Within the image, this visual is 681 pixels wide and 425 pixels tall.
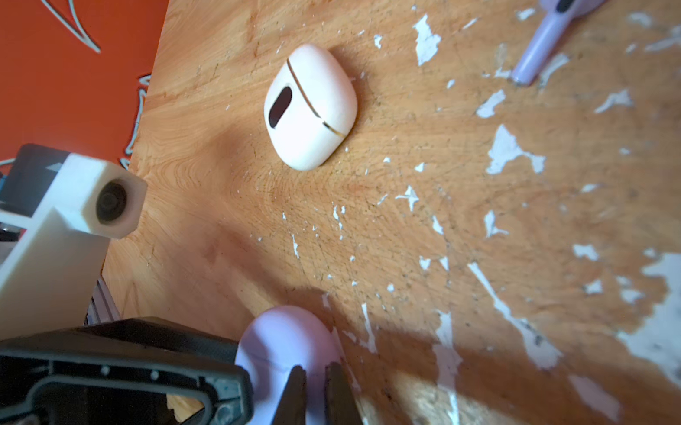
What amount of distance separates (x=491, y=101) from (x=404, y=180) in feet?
0.116

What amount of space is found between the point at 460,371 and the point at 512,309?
2.2 centimetres

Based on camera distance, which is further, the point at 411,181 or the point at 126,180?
the point at 126,180

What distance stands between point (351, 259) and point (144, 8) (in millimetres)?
602

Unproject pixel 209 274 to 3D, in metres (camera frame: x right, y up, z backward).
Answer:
(-0.092, -0.041, -0.196)

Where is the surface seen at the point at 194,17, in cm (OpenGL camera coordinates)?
(-17.6, 21.9, -33.4)

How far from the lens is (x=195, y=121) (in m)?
0.271

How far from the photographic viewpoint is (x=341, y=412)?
71 millimetres

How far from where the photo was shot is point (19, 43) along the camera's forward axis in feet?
1.214

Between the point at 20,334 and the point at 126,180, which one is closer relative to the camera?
the point at 20,334

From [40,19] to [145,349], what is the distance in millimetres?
553

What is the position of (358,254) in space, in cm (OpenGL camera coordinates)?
(0.7, -1.6, -11.8)

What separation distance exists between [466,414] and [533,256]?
0.045 meters

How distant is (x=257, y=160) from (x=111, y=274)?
13.98 inches

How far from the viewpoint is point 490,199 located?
0.298ft

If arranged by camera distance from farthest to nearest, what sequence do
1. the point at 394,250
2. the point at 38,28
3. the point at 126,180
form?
the point at 38,28
the point at 126,180
the point at 394,250

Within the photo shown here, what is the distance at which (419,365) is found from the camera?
9.5cm

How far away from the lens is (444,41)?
0.111m

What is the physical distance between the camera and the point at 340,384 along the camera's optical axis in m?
0.081

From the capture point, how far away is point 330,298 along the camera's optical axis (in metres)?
0.123

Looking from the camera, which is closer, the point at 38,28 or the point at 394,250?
the point at 394,250

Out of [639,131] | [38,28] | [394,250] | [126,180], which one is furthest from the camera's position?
[38,28]

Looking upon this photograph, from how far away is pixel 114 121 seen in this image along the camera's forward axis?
45.9cm
